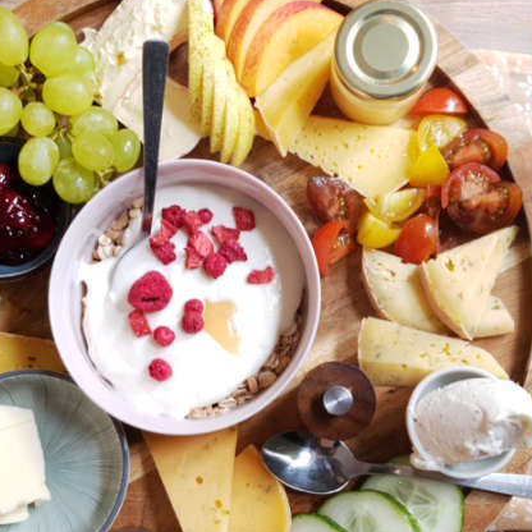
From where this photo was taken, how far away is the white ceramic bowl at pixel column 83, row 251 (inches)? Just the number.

19.1

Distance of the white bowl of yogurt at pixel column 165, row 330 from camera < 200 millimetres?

no

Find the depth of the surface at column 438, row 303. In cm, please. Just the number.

47.8

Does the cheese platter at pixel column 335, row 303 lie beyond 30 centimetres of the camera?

yes

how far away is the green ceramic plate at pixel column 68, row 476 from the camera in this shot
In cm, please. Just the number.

47.1

